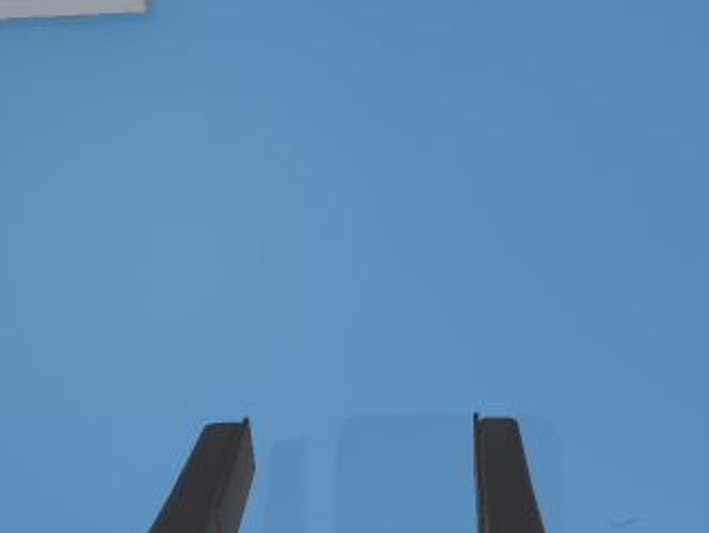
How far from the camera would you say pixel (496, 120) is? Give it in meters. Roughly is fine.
0.16 meters.

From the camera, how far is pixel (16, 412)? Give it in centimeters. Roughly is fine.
Close to 15 centimeters.

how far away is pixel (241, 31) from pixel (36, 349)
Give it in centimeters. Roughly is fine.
Close to 7 centimeters.

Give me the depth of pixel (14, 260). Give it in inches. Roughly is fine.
The camera is 6 inches from pixel (14, 260).

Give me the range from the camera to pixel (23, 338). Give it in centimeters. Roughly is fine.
15 centimeters.

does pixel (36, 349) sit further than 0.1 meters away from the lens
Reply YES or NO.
YES

